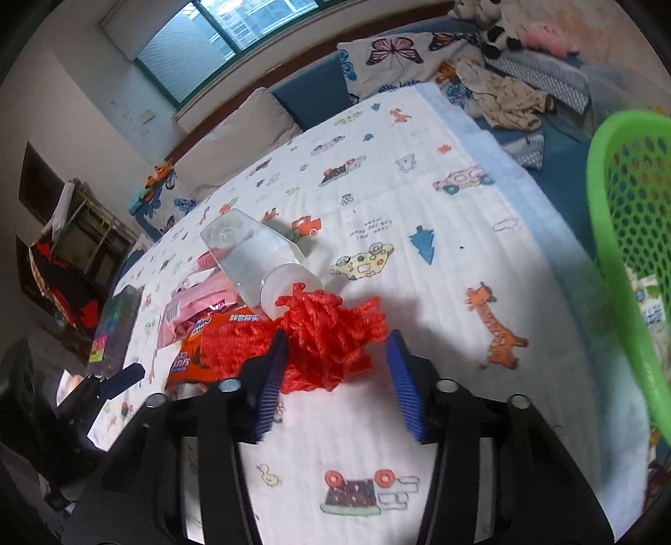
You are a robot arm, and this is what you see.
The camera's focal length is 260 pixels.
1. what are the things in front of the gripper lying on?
a white sheet with cartoon prints
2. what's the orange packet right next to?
it's next to the bundle of red stringy material.
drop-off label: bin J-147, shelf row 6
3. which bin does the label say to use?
bin J-147
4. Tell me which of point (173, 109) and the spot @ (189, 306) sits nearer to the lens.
The spot @ (189, 306)
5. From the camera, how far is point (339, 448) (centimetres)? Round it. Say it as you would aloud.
Twelve centimetres
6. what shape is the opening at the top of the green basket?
it looks round, with a curved rim.
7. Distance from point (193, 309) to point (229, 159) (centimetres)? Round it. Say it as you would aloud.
Ninety-five centimetres
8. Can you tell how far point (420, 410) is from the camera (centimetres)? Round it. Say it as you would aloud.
Seven centimetres
